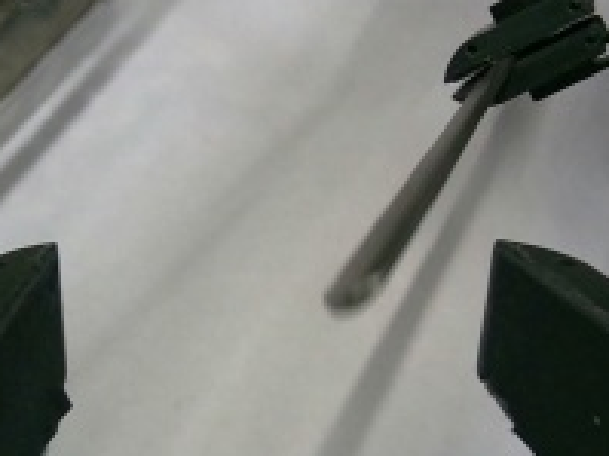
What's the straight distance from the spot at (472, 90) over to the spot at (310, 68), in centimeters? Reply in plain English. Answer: 7.2 centimetres or so.
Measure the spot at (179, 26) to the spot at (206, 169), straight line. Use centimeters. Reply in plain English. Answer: Around 6.2 centimetres.
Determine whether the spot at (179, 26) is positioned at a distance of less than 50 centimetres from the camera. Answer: yep
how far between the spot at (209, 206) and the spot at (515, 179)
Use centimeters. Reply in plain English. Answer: Approximately 11.2 centimetres.
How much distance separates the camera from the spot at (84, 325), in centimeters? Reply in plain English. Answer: Roughly 19.9 centimetres.
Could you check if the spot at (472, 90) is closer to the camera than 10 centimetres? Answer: nope
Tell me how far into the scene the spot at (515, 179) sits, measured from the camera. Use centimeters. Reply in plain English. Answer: It's about 25.1 centimetres away.
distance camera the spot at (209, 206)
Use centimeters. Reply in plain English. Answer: It's 22.3 centimetres away.
